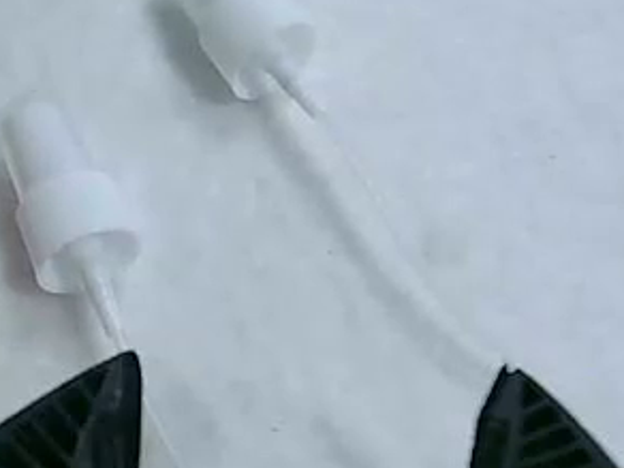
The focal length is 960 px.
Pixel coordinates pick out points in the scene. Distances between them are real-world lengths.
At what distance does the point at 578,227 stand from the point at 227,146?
8.8 cm

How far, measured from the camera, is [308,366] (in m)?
0.222

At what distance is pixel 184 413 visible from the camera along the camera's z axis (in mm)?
209

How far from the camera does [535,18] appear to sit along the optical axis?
0.893 feet

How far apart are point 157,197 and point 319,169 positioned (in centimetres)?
4.1

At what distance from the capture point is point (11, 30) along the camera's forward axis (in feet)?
0.833

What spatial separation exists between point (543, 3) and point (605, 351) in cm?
10.1

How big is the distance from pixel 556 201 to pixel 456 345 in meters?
0.046

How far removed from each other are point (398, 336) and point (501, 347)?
23mm

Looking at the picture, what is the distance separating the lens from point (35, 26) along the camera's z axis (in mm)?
255

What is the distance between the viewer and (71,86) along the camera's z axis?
247 millimetres

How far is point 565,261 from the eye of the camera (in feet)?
0.783

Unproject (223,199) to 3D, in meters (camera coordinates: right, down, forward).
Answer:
(-0.022, -0.008, 0.236)

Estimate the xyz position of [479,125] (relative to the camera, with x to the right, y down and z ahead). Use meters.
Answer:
(0.042, -0.027, 0.253)

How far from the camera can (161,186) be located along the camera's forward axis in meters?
0.235

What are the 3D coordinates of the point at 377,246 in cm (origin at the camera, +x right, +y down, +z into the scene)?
(1.6, 0.3, 23.4)

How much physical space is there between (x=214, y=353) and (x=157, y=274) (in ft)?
0.075

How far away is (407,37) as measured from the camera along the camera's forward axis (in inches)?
10.39
